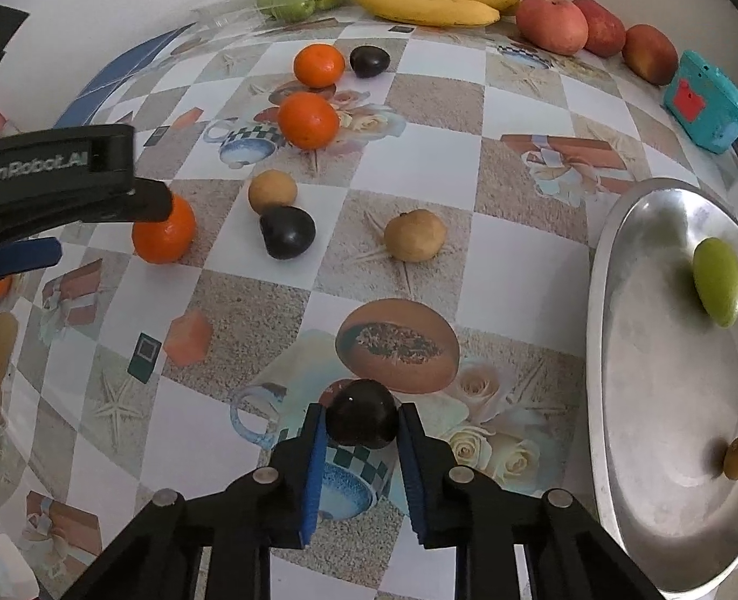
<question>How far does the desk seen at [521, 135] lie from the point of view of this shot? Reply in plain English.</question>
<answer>From the look of it, the desk seen at [521, 135] is 0.177 metres from the camera.</answer>
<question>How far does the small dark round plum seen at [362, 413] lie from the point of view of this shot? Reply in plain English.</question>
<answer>From the look of it, the small dark round plum seen at [362, 413] is 0.107 metres from the camera.</answer>
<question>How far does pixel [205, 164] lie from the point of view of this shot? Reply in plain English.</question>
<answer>From the look of it, pixel [205, 164] is 0.196 metres from the camera.</answer>
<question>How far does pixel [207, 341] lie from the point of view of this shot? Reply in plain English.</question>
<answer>From the look of it, pixel [207, 341] is 0.149 metres from the camera.</answer>
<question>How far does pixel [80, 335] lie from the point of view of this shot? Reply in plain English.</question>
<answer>From the look of it, pixel [80, 335] is 0.160 metres from the camera.</answer>
